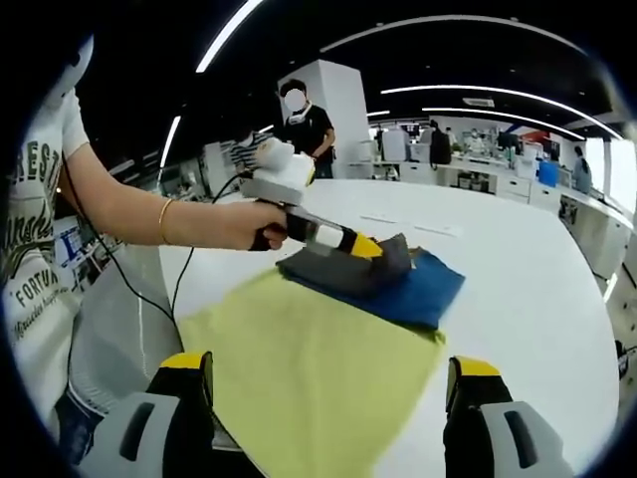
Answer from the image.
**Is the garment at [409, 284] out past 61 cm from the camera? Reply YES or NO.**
NO

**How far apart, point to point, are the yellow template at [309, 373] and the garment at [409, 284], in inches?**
8.2 in

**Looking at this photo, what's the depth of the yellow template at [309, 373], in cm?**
20.9 cm

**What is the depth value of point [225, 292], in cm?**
38.1 cm

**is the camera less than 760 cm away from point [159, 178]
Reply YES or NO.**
YES

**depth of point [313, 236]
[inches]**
8.1 in

